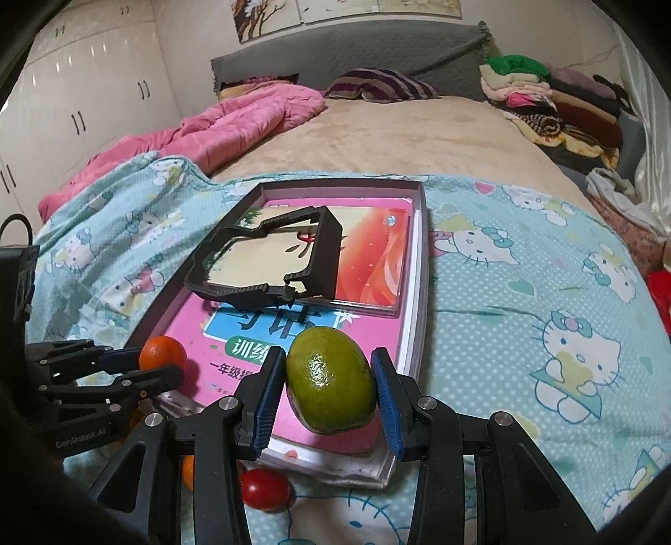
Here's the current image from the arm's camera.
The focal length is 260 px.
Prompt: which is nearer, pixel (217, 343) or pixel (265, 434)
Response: Pixel (265, 434) is in front.

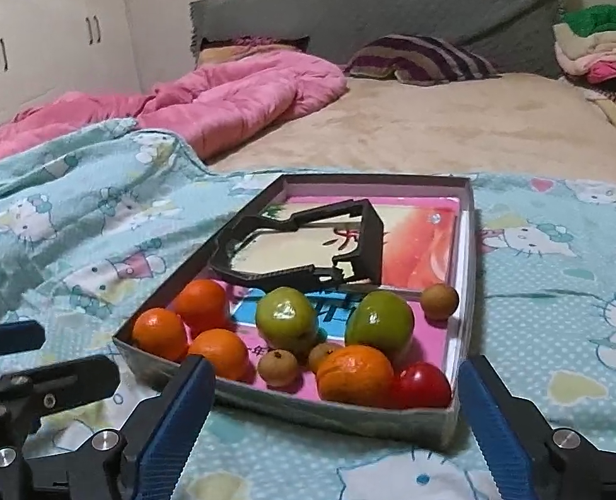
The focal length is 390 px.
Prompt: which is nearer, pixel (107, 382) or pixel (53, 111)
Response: Pixel (107, 382) is in front.

